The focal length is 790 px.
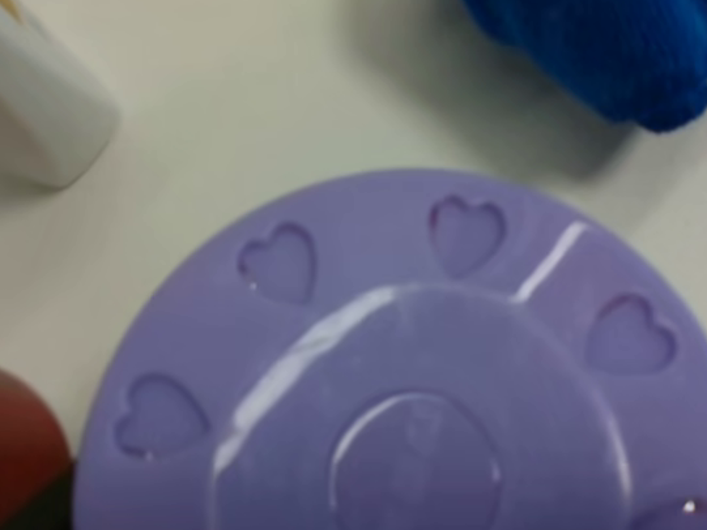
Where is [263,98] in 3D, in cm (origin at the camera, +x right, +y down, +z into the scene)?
(-2.3, -4.2, 20.1)

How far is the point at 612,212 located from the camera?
0.573 ft

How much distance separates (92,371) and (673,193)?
13.6 centimetres

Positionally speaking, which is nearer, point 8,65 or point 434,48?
point 8,65

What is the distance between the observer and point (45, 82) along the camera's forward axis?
0.588ft

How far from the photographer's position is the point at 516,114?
0.19 m

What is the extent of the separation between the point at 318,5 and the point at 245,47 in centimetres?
2.2

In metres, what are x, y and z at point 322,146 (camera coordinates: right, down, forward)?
(-0.008, -0.029, 0.193)

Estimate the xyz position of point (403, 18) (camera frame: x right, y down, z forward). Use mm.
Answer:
(12, -62, 201)

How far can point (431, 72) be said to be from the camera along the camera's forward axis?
194 mm

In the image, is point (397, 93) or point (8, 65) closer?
point (8, 65)

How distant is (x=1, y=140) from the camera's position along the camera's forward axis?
0.18m

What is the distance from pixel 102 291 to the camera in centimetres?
19.1

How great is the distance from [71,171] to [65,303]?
33mm

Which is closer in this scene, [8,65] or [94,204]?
[8,65]

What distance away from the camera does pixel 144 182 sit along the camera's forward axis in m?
0.20

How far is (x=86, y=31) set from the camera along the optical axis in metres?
0.22

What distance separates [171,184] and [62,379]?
53 mm

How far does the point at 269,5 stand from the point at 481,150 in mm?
70

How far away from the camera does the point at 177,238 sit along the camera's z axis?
0.19 meters

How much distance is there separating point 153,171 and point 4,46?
46 mm
